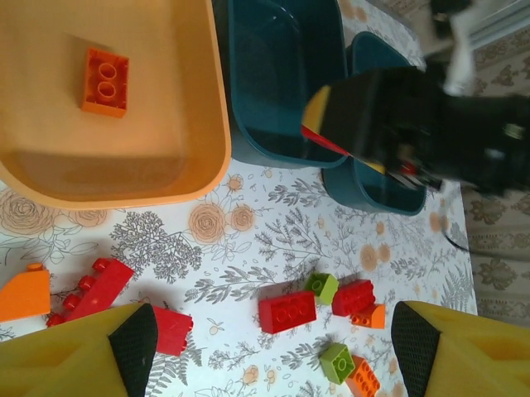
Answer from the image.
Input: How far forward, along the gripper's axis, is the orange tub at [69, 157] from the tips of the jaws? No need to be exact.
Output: Around 0.17 metres
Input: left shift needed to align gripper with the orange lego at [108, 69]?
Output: Yes
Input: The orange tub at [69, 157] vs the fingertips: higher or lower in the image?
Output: Higher
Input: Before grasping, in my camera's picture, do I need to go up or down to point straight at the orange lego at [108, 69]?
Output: Up
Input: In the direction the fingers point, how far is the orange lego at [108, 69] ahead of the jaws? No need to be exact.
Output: Around 0.21 metres
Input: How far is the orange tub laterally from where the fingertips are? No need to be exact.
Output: 0.16 metres to the left
